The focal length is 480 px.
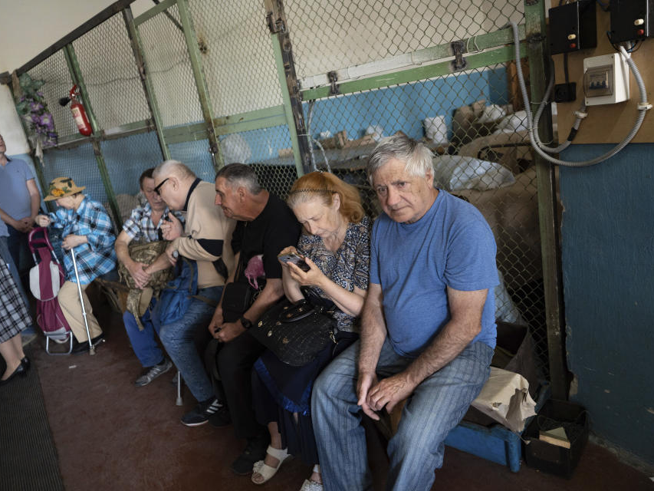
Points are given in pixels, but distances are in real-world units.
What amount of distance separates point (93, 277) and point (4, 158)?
1.81 m

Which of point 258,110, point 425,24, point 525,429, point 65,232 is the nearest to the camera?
point 525,429

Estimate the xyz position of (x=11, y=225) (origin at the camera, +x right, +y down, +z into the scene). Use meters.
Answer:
(-3.18, -0.21, 4.85)

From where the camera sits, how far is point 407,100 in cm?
562

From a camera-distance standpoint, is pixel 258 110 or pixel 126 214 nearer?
pixel 258 110

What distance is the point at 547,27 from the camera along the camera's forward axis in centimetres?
170

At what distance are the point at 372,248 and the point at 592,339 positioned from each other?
3.19 ft

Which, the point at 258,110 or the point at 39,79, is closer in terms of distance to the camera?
the point at 258,110

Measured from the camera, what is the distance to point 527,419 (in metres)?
2.07

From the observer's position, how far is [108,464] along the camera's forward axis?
8.75 feet

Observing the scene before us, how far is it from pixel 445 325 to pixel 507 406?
382 millimetres

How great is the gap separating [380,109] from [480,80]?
4.26ft

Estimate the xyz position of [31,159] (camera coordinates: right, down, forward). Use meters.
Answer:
(-3.91, -1.13, 6.37)

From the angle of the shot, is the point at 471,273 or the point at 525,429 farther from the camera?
the point at 525,429

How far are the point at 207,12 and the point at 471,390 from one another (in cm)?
297

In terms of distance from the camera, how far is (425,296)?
183 centimetres

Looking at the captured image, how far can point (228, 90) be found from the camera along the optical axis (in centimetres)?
353

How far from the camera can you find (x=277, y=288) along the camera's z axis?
242 centimetres

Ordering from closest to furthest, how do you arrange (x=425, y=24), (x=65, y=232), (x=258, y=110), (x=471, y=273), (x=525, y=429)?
(x=471, y=273)
(x=525, y=429)
(x=258, y=110)
(x=65, y=232)
(x=425, y=24)

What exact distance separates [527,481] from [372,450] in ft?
2.16

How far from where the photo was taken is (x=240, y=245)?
278 cm

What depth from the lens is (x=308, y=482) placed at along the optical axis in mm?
2146

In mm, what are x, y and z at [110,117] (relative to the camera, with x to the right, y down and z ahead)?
(-2110, -1243, 4679)
